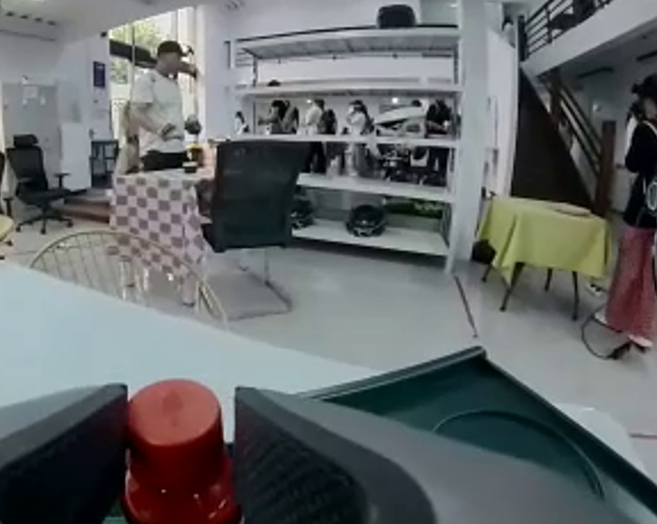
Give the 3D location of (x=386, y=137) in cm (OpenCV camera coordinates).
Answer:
(48.3, -94.0, 271.6)

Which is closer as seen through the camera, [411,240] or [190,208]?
[190,208]

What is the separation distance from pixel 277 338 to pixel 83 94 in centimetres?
540.2

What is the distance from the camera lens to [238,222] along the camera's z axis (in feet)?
5.82

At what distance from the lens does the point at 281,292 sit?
227.9cm

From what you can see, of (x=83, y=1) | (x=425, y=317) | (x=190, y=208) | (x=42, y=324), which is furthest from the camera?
(x=83, y=1)

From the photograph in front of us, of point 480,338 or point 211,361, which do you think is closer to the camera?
point 211,361

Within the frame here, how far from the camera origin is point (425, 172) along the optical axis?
3.71 m

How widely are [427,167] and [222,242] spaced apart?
265.6 centimetres

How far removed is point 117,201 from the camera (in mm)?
1966

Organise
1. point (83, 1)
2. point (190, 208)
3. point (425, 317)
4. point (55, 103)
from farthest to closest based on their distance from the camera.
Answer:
point (55, 103)
point (83, 1)
point (425, 317)
point (190, 208)

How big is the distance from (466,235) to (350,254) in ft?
3.44

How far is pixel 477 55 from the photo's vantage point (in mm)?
2810

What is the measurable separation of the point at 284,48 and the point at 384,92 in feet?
3.30

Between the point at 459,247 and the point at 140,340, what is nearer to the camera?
the point at 140,340

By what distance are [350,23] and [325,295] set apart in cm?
658.4

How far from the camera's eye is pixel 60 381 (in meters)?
0.23

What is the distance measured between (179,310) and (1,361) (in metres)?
1.81

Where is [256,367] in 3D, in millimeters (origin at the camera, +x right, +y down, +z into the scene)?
(-66, 105, 335)

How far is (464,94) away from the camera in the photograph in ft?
9.57

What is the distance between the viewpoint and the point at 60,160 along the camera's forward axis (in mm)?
3907

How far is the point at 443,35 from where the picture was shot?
253.8 centimetres

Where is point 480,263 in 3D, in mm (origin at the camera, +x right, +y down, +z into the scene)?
(1383, 22, 3315)
